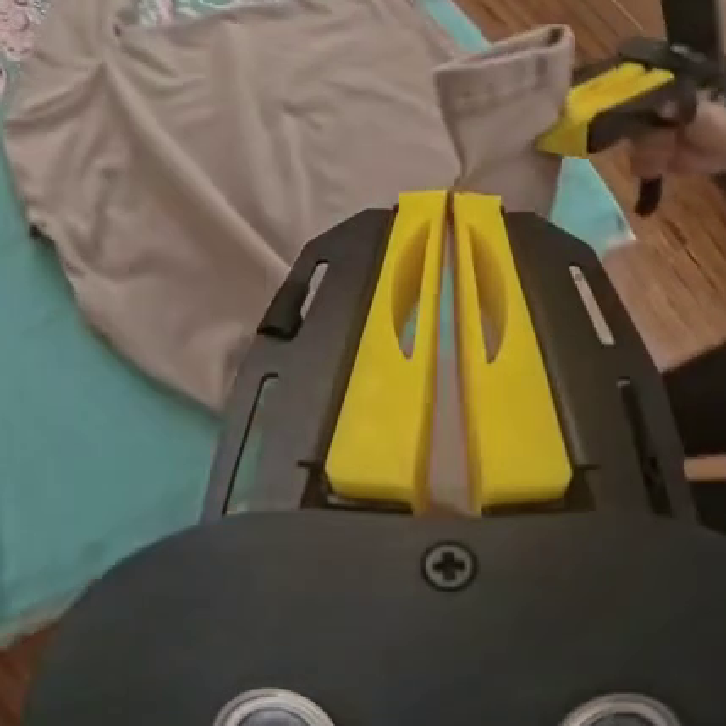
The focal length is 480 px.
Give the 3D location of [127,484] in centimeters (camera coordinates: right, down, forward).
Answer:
(-21.2, 12.1, 42.1)

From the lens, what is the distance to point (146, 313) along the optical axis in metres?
0.445

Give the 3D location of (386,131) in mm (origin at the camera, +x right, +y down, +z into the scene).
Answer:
(23, -285, 546)

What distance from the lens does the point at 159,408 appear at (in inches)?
17.33

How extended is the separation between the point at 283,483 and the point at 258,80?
1.950 feet

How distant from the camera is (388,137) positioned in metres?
0.546

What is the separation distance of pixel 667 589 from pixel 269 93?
614 mm

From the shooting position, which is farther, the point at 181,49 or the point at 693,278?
the point at 693,278

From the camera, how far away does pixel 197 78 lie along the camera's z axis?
0.508 meters

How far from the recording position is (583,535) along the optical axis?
0.056 meters

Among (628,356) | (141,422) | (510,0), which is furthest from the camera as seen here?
(510,0)

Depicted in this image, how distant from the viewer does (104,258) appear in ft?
1.463

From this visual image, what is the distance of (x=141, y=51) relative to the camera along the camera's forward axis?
1.617ft

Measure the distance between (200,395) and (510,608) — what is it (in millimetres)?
429

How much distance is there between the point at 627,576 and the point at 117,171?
556mm

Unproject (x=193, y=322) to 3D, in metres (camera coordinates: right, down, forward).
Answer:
(-0.163, -0.032, 0.457)

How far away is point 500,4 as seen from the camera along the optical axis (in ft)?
4.537

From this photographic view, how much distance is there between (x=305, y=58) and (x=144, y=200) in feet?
0.956

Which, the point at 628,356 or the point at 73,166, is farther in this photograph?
the point at 73,166

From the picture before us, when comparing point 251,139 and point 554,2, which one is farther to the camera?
point 554,2

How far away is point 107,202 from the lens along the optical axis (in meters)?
0.457

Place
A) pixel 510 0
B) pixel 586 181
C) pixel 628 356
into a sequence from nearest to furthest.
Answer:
pixel 628 356
pixel 586 181
pixel 510 0

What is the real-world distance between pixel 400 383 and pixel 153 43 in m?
0.642
